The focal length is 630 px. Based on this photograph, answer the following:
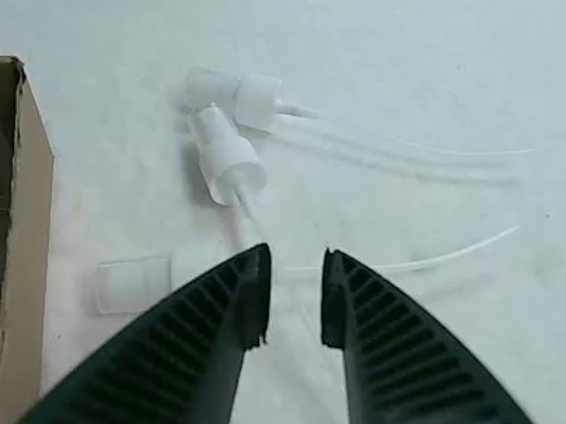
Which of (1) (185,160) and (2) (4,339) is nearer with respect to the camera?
(2) (4,339)

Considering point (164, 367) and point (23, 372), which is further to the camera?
point (23, 372)

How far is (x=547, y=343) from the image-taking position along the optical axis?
21.9 centimetres

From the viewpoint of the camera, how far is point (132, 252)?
0.235 metres

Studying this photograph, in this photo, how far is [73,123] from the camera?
271 millimetres

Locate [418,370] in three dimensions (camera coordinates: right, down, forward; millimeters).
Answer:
(21, 25, 100)

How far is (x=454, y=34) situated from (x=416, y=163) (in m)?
0.093

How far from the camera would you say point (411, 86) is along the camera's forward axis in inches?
11.54

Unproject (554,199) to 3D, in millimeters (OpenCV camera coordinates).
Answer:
(112, -5, 257)

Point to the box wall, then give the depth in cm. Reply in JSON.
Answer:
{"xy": [24, 245], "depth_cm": 19.4}

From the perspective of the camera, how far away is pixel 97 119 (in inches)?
10.72

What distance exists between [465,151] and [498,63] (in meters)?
0.065

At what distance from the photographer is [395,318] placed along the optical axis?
115mm

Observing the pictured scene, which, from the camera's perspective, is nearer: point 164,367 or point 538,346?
point 164,367

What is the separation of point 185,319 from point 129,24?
0.235 metres

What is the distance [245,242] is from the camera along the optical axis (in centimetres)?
23.9

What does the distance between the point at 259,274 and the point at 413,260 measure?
0.386 feet

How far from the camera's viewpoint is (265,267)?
0.450ft
